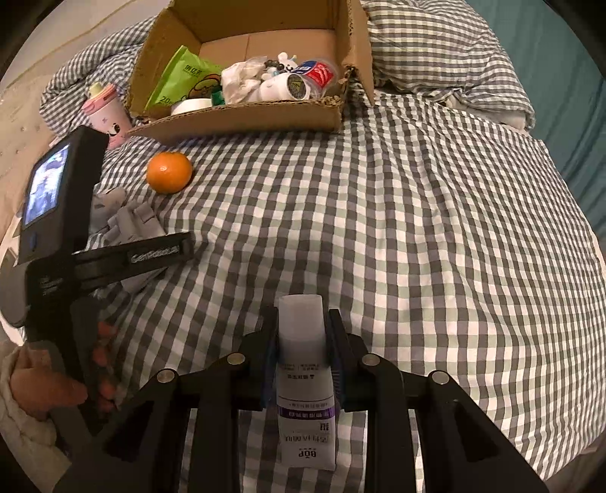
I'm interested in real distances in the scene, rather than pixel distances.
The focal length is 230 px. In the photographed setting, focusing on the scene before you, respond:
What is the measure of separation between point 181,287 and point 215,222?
67 mm

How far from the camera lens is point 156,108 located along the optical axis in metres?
0.227

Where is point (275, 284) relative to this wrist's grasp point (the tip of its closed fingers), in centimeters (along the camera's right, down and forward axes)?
(-1.9, -1.6, 3.8)

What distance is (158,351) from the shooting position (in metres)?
0.140

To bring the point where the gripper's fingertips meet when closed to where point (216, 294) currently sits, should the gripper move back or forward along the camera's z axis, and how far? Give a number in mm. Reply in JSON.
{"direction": "forward", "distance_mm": 38}

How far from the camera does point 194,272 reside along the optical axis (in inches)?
7.00

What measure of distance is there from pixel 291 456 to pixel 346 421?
4.8 centimetres

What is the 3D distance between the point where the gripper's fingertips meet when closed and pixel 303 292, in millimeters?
34

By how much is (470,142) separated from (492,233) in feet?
0.585

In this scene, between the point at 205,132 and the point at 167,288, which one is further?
the point at 205,132

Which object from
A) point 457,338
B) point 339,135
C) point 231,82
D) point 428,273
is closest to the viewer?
point 457,338

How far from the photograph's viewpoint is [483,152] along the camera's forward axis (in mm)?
238

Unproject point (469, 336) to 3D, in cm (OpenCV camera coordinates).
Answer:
(11.9, 5.7, 12.5)

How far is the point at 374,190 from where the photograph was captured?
209 mm

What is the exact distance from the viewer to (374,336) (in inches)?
5.69

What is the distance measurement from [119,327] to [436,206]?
0.306 metres

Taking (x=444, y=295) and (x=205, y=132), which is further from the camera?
(x=205, y=132)

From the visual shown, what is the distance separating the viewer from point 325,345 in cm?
10.2

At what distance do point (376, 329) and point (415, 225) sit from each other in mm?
98

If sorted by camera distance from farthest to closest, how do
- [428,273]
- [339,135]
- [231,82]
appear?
[339,135]
[231,82]
[428,273]

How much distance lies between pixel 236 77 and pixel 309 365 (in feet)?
0.916

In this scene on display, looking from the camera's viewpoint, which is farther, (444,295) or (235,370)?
(444,295)

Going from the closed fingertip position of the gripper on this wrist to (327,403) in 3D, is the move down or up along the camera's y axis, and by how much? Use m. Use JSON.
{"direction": "down", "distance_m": 0.030}

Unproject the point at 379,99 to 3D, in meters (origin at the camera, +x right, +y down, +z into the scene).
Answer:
(0.127, -0.253, 0.301)

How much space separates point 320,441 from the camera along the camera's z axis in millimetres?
81

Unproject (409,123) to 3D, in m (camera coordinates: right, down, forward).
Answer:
(0.152, -0.184, 0.261)

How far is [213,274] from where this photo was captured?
0.578ft
